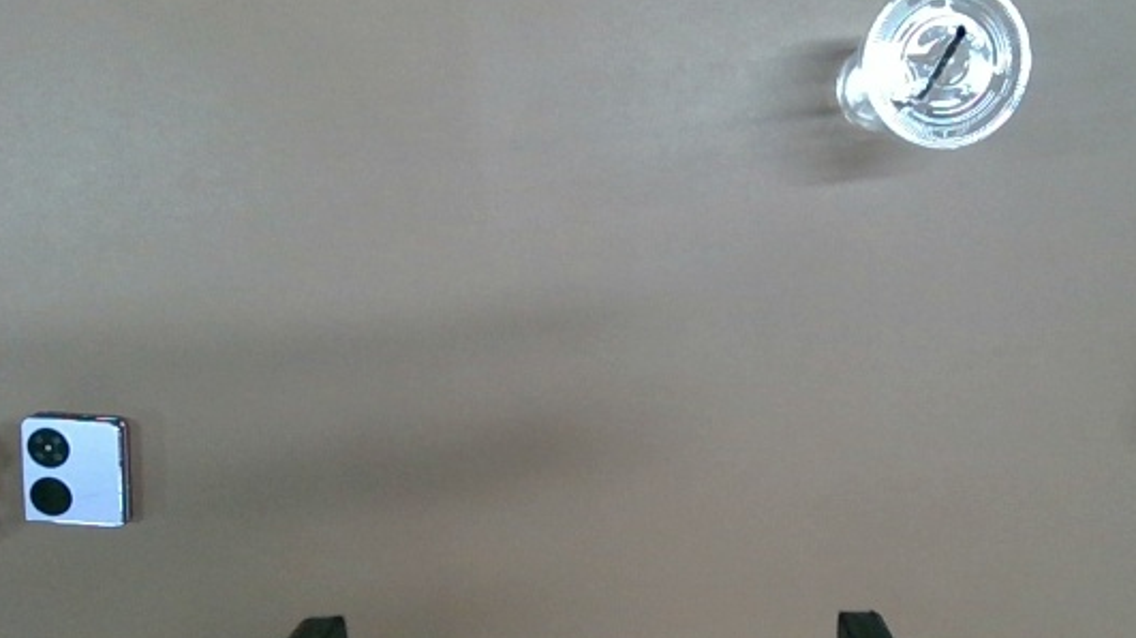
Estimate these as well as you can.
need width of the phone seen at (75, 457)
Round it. 8 centimeters
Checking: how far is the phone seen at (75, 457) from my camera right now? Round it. 63 centimeters
